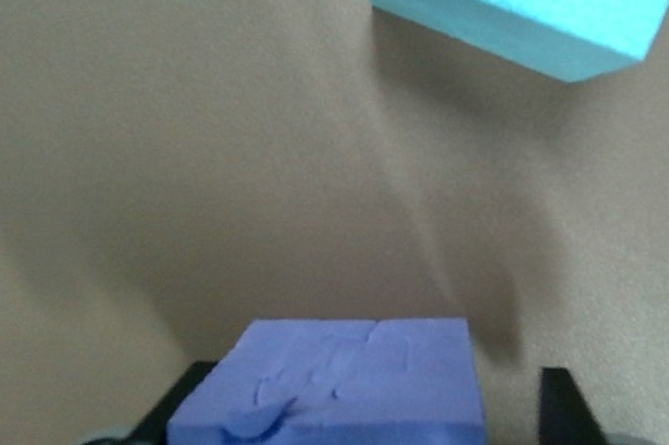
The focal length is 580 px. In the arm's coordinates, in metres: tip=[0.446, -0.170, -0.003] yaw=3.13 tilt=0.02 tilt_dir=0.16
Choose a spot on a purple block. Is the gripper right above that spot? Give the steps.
Purple block: at (339, 414)
Going straight down, the gripper lands at: (382, 399)
Error right in the image ≈ -0.003 m
Error up in the image ≈ 0.023 m, after correcting for the viewing angle (in raw pixels, the point is below the landing spot)
Image right, in the arm's axes = (cos(yaw), sin(yaw)) = (cos(3.13), sin(3.13)) = (-1.000, 0.012)
Image up, in the arm's axes = (-sin(yaw), cos(yaw)) = (-0.012, -1.000)
Move = error right · image right + error up · image up = -0.003 · (-1.000, 0.012) + 0.023 · (-0.012, -1.000) = (0.003, -0.023) m
New position = tip + move = (0.446, -0.170) + (0.003, -0.023) = (0.449, -0.193) m
Length of the move = √(0.003² + (-0.023)²) = 0.023 m
Lined up (within 0.02 m)? 0.023 ≥ 0.02, so no
